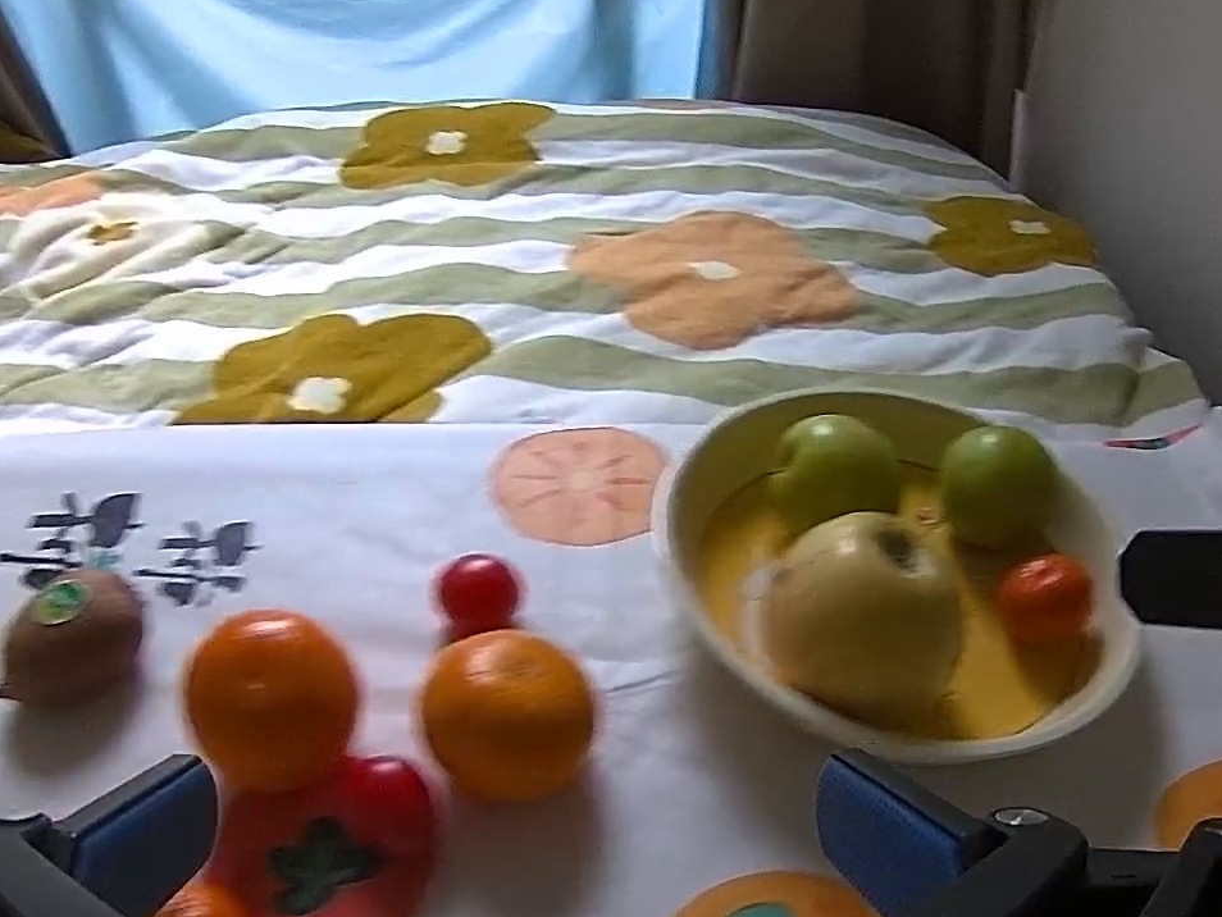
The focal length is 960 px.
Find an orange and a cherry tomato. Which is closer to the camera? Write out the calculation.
Orange: pixel (506, 712), depth ≈ 29.1 cm
Cherry tomato: pixel (478, 591), depth ≈ 35.7 cm
Depths: 29.1 < 35.7
Answer: orange
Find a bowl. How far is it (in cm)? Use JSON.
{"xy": [734, 452], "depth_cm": 40.4}
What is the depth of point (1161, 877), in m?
0.082
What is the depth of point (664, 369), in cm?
81.5
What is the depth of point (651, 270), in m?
0.936
